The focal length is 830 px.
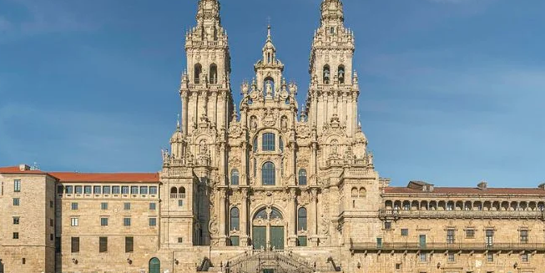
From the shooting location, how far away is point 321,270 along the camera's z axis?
7938cm

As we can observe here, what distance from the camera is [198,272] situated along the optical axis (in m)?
78.4

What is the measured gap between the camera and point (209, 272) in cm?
7776

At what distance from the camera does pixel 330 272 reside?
7882cm
